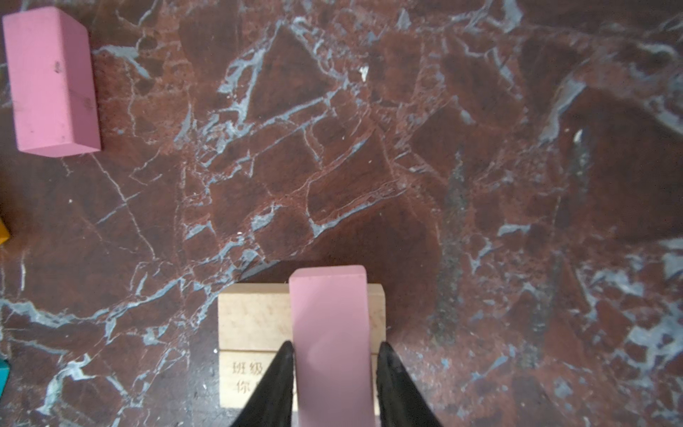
[INFO] wrist image vertical delta from the gripper axis to the held pink bar near [331, 314]: 1.8 cm up
